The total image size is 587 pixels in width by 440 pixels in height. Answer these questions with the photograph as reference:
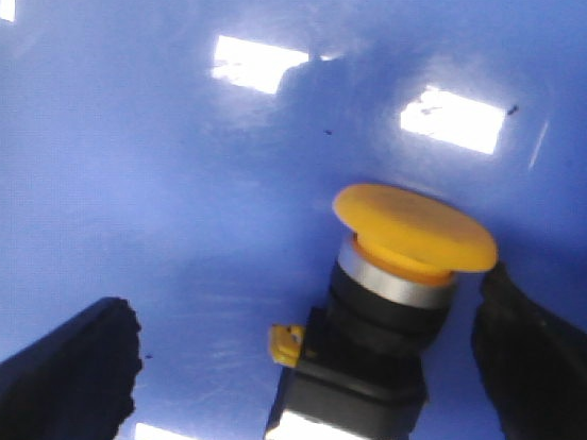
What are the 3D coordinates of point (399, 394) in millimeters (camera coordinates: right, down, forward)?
(25, 41, 123)

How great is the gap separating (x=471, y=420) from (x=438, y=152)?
0.08m

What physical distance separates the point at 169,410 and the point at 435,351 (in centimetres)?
8.1

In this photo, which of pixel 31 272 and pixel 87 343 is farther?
pixel 31 272

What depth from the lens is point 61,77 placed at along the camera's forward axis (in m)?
0.14

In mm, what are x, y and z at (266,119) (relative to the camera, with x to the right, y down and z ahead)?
(-7, -25, 132)

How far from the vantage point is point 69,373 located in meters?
0.09

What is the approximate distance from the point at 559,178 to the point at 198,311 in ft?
0.33

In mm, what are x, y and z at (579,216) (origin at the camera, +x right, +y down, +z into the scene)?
(70, -1, 128)

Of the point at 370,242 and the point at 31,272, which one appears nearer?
the point at 370,242

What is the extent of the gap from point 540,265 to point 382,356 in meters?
0.05

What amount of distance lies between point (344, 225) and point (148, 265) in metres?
0.06

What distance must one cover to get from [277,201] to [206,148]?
0.075 feet

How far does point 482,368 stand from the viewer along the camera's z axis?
0.12 metres

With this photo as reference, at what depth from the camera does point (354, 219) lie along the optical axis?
0.11m

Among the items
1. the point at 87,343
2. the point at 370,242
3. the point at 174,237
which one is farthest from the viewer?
the point at 174,237

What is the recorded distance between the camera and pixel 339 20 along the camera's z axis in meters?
0.12

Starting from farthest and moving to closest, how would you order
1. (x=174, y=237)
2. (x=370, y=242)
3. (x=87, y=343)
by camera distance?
(x=174, y=237) > (x=370, y=242) > (x=87, y=343)

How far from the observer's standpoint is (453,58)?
0.399 ft

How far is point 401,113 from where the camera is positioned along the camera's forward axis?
0.13m

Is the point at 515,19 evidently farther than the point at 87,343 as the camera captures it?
Yes

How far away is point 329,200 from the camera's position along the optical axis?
5.33 inches

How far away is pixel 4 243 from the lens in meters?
0.15
